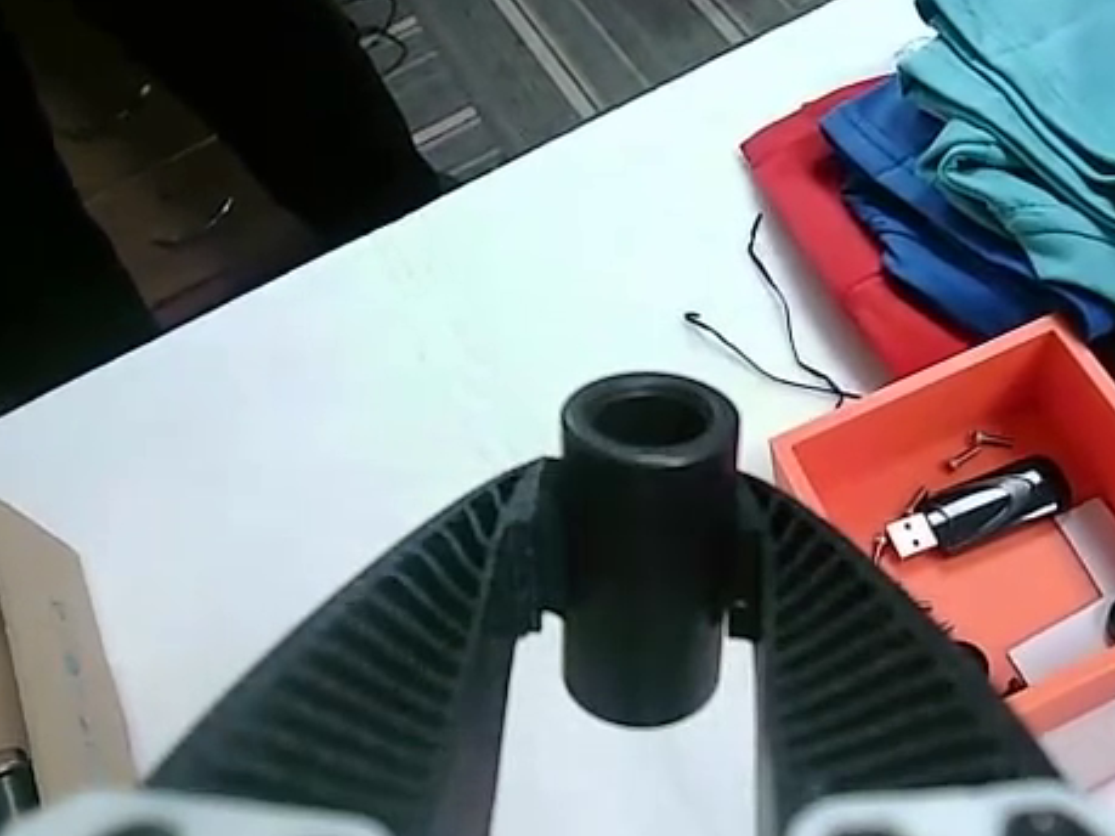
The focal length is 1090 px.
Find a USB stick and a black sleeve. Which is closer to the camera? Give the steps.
USB stick: pixel (972, 501), depth ≈ 34.2 cm
Black sleeve: pixel (649, 599), depth ≈ 13.0 cm
Comparison: 13.0 < 34.2
Answer: black sleeve
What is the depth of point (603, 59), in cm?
141.2
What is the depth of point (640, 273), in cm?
42.8
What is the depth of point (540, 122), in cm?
137.7
